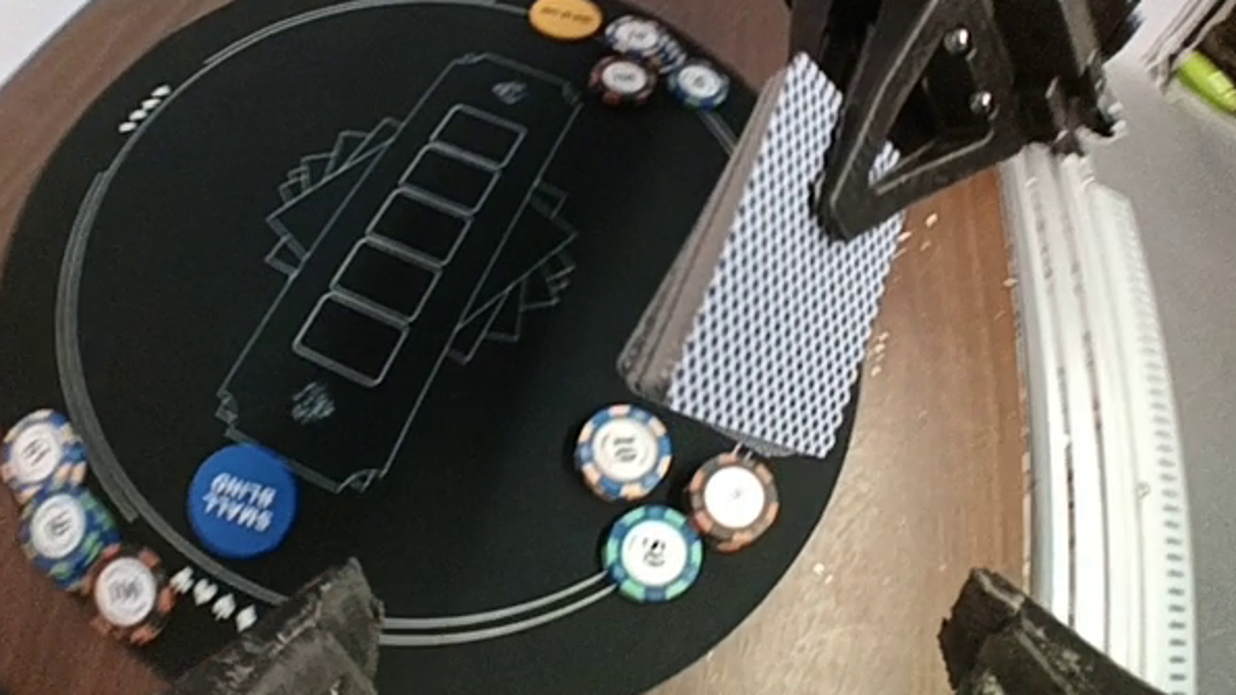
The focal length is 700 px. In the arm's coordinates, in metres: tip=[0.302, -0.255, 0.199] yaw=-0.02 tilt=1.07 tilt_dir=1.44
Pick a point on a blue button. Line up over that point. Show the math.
Blue button: at (243, 490)
Where the gripper would land: (566, 668)
Offset right in the picture: about -0.141 m
Offset up in the picture: about 0.054 m
Picture right, in the arm's axes = (cos(yaw), sin(yaw)) = (cos(-0.02), sin(-0.02)) = (1.000, -0.020)
Picture up, in the arm's axes = (-sin(yaw), cos(yaw)) = (0.020, 1.000)
Move = offset right * picture right + offset up * picture up = -0.141 * (1.000, -0.020) + 0.054 * (0.020, 1.000) = (-0.140, 0.057) m
New position = tip + move = (0.302, -0.255) + (-0.140, 0.057) = (0.162, -0.198) m
Length of the move = sqrt((-0.140)^2 + 0.057^2) = 0.151 m
Lined up before moving (within 0.02 m)? 0.151 >= 0.02, so no
